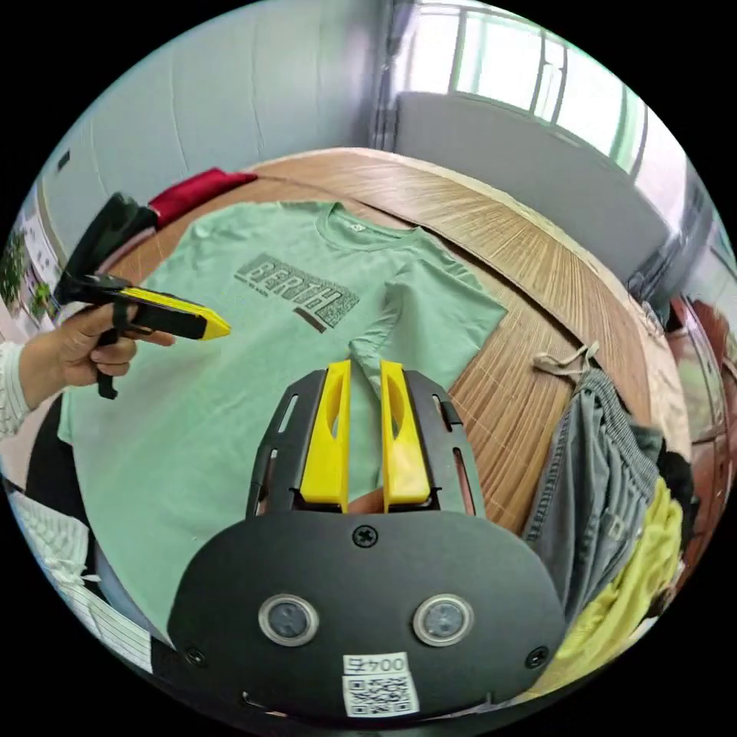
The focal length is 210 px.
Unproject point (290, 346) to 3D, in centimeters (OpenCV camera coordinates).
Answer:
(-9.0, -3.2, 23.0)

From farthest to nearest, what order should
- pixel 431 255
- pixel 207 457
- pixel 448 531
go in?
pixel 431 255
pixel 207 457
pixel 448 531

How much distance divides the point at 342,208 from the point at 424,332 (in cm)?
35.9

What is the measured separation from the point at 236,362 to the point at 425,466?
0.748ft

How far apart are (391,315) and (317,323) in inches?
3.63

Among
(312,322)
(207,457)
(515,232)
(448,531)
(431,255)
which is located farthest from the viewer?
(515,232)

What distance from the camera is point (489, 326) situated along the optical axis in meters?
0.262

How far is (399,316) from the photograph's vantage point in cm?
25.7

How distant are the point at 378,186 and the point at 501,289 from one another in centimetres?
49.6

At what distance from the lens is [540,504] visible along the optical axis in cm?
15.8

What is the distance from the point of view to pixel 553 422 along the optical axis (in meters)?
0.222

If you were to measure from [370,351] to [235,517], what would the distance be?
8.45 inches

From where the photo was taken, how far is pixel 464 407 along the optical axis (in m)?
0.224

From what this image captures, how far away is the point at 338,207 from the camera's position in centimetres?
37.8

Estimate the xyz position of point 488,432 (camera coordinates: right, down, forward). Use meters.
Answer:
(0.133, 0.064, 0.214)

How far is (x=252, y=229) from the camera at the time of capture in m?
0.329

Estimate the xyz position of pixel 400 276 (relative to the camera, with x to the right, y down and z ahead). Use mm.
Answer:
(43, -142, 288)

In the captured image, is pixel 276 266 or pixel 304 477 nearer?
pixel 304 477

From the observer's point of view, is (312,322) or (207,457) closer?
(207,457)

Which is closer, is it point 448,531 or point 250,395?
point 448,531

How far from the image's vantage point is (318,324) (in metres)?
0.246

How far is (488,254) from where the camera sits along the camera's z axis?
0.358 metres
